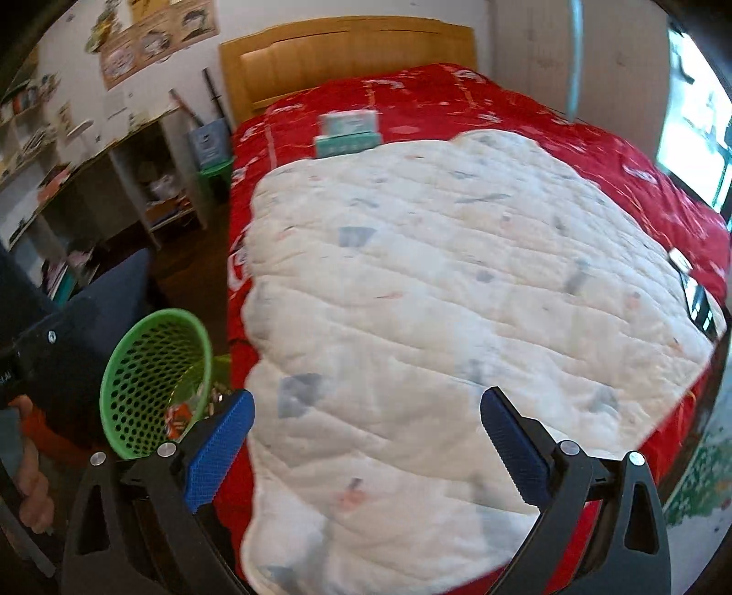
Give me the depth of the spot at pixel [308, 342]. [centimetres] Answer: roughly 24.2cm
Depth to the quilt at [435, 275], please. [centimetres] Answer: roughly 28.8cm
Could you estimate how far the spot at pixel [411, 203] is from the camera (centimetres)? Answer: roughly 39.9cm
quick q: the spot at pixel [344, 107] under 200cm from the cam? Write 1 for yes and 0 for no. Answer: 1
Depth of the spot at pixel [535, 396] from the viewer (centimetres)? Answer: roughly 18.7cm
